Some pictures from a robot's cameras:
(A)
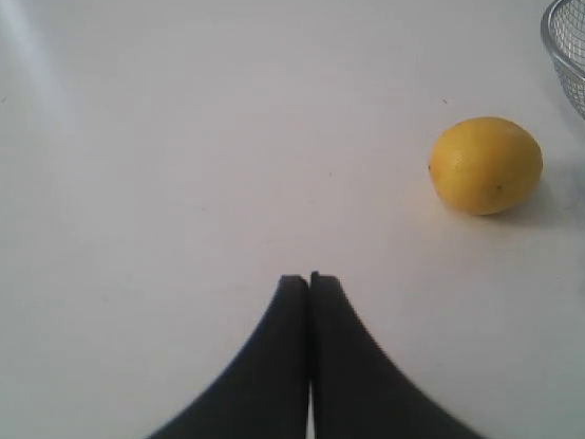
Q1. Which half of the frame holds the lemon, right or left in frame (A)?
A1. right

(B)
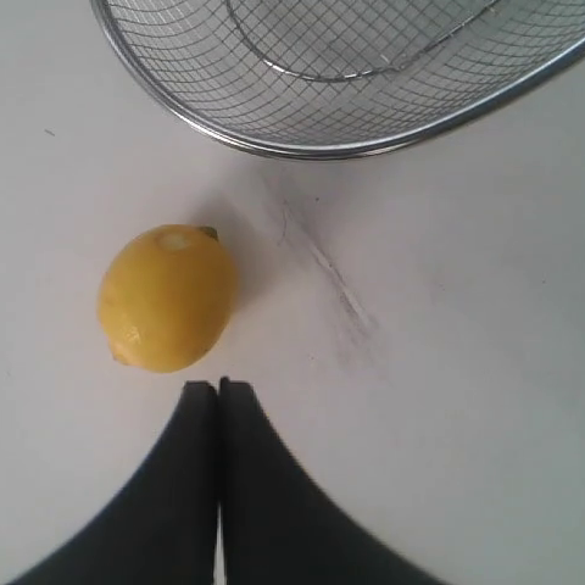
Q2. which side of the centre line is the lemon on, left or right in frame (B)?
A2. left

